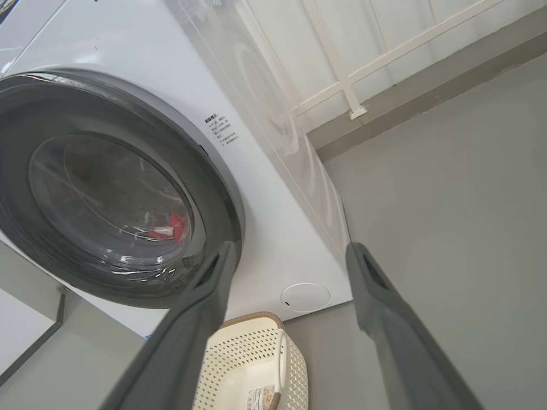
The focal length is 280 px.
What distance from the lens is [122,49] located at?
381 mm

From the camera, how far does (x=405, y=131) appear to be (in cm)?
113.0

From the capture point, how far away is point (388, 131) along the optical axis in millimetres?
1212

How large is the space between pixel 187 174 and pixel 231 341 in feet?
1.450

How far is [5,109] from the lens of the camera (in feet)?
1.240

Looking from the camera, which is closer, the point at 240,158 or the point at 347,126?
the point at 240,158

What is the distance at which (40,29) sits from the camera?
0.370 meters

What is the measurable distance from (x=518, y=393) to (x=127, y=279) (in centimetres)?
73.3

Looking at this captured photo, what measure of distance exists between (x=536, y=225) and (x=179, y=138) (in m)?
0.701

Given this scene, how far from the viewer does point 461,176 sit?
2.529 ft

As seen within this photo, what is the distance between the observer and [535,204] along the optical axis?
1.911 ft

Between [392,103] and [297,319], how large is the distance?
3.271 feet

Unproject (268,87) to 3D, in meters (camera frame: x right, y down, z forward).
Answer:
(-0.013, -0.273, 0.673)

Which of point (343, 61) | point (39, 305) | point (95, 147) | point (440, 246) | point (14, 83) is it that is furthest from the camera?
point (39, 305)

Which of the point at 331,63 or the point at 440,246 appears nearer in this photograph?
the point at 440,246

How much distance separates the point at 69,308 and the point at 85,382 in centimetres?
91.3

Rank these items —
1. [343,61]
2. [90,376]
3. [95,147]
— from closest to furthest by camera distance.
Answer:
[95,147], [90,376], [343,61]

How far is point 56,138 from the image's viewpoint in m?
0.464

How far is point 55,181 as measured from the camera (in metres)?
0.556

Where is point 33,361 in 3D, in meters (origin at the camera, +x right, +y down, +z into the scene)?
(-1.366, 0.884, 1.494)

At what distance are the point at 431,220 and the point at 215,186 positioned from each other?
57.9 cm

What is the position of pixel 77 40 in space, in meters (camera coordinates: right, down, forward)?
(-0.257, -0.215, 0.377)

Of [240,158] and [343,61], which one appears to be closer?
[240,158]
